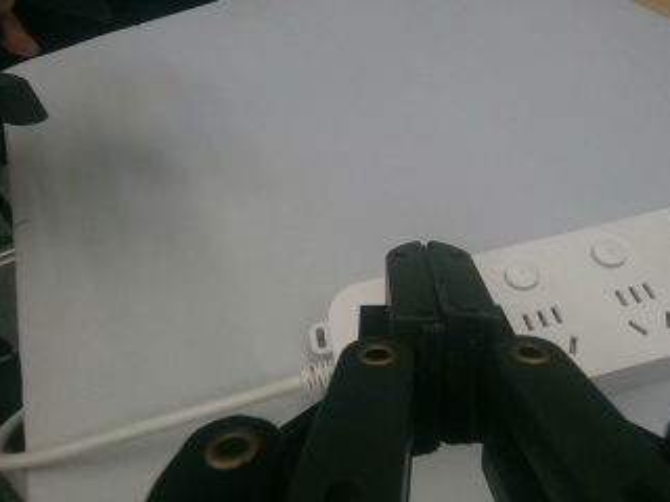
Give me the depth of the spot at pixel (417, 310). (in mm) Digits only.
80
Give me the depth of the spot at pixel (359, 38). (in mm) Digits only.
392
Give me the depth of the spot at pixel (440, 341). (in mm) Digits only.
76
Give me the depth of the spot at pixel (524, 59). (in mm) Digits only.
345
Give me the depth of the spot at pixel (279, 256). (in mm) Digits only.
266
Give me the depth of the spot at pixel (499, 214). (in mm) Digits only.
260
